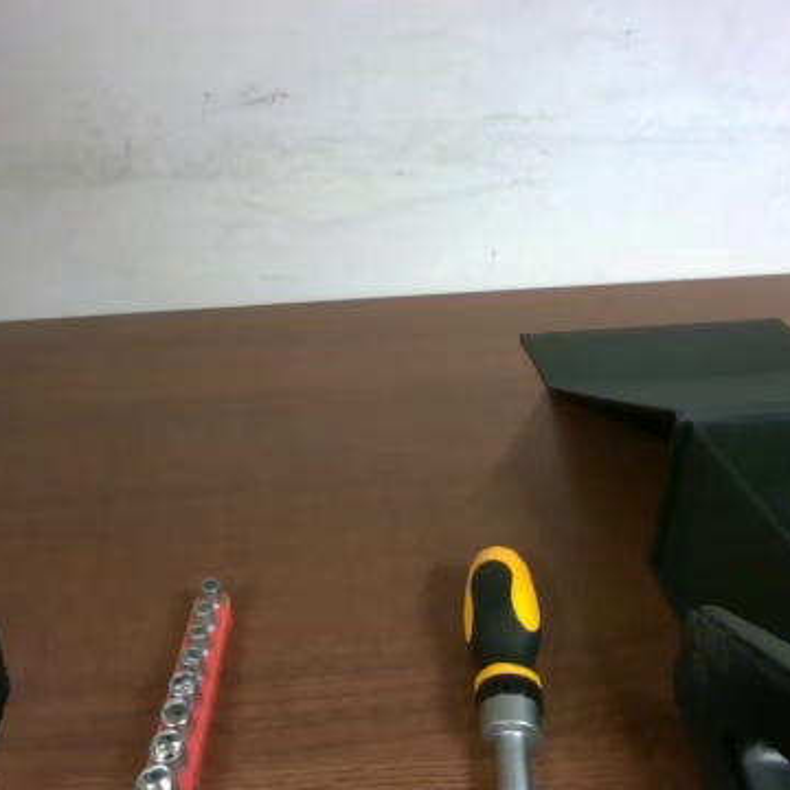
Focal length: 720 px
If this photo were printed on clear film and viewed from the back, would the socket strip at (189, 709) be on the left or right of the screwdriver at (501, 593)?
right
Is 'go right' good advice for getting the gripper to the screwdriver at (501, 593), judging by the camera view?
yes
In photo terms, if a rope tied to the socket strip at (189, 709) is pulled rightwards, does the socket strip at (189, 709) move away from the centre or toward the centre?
toward the centre
